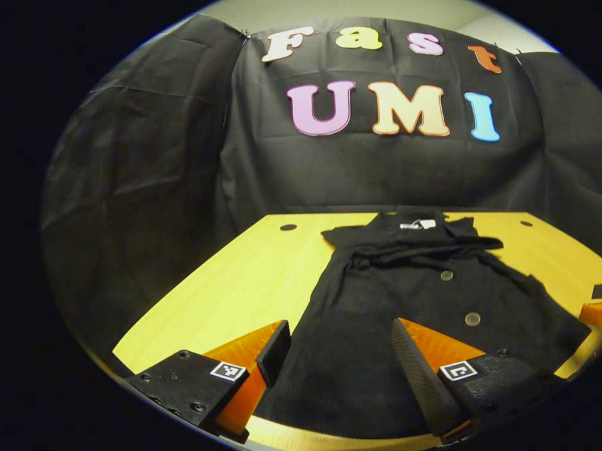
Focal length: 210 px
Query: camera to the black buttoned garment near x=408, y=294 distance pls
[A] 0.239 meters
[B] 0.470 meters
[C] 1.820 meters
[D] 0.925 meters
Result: A
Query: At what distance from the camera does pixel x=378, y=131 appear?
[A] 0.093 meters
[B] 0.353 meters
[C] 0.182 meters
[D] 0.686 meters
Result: D
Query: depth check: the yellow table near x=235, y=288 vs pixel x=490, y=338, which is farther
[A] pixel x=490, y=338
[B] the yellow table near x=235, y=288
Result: B
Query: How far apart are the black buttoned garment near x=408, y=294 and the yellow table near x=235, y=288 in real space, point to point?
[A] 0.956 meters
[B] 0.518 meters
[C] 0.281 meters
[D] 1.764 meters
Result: C
